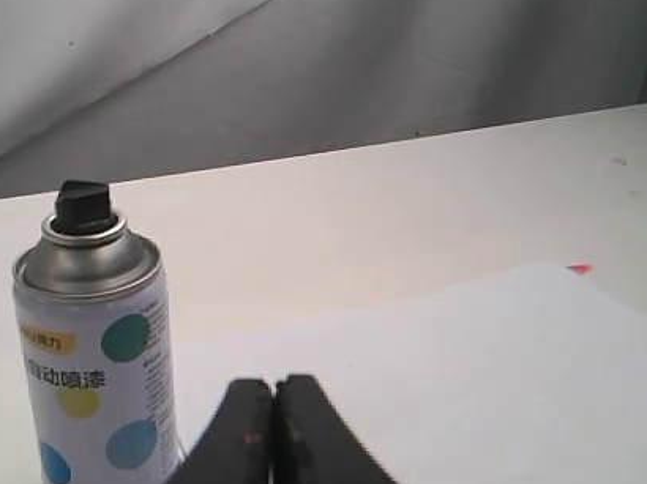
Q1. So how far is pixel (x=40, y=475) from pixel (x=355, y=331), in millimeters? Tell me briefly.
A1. The distance from pixel (x=40, y=475) to pixel (x=355, y=331) is 204 mm.

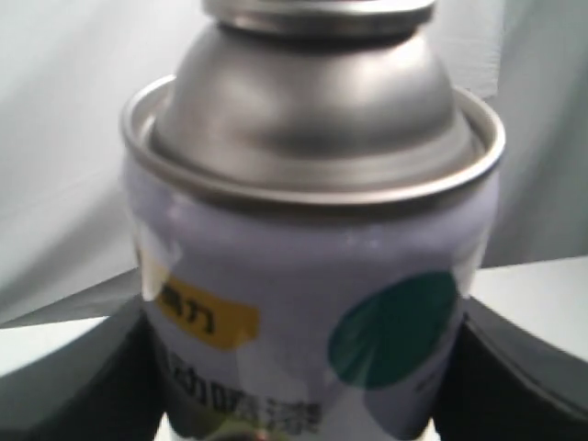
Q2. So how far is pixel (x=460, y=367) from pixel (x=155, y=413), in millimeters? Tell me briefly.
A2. The distance from pixel (x=460, y=367) to pixel (x=155, y=413) is 63 mm.

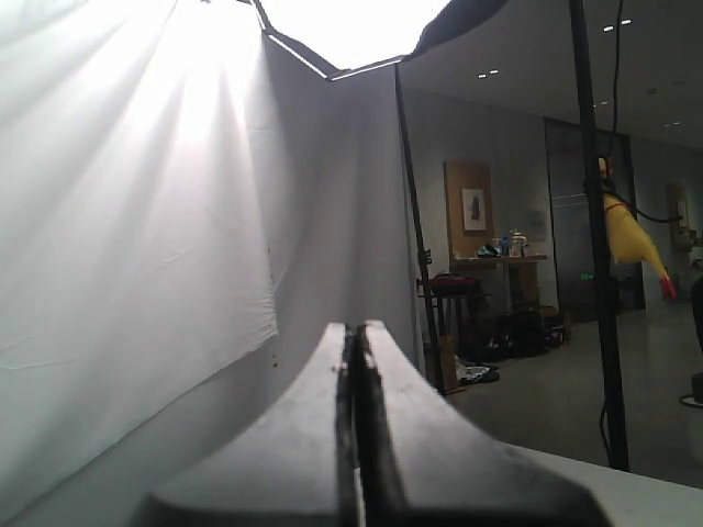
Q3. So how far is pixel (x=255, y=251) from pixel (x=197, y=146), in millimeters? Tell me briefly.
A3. The distance from pixel (x=255, y=251) to pixel (x=197, y=146) is 238 mm.

